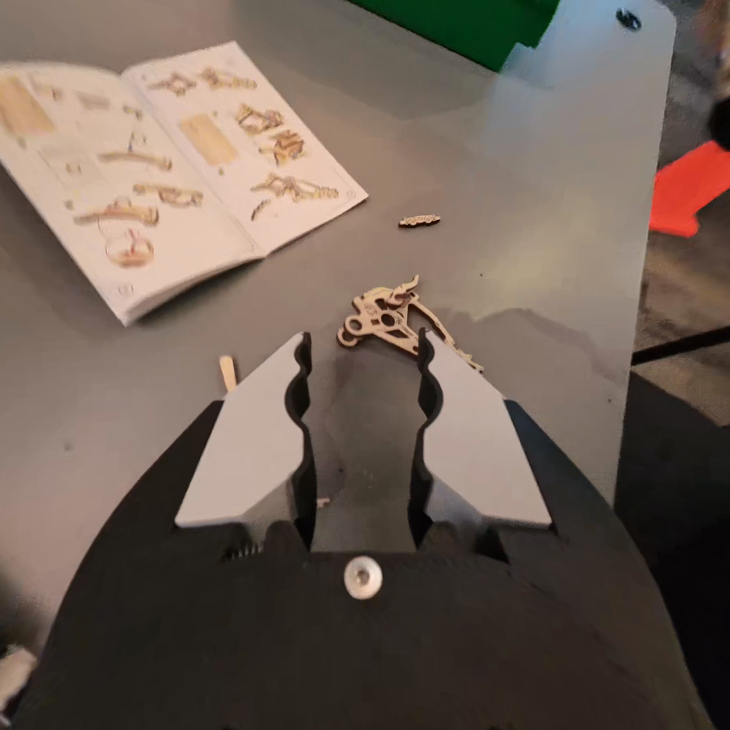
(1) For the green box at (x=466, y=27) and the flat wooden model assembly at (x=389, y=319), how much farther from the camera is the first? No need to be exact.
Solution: 0.07 m
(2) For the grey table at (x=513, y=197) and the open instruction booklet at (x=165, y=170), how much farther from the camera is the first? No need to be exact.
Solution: 0.06 m
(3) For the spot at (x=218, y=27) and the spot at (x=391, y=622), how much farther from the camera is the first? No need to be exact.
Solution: 0.19 m
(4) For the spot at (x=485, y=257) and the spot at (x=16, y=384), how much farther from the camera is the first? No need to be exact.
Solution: 0.08 m
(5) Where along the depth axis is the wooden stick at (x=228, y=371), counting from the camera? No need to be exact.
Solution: 0.17 m
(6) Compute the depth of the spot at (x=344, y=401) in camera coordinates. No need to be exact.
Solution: 0.18 m
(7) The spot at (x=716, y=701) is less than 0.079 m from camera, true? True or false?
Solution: false
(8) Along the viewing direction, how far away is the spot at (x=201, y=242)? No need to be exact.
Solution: 0.18 m
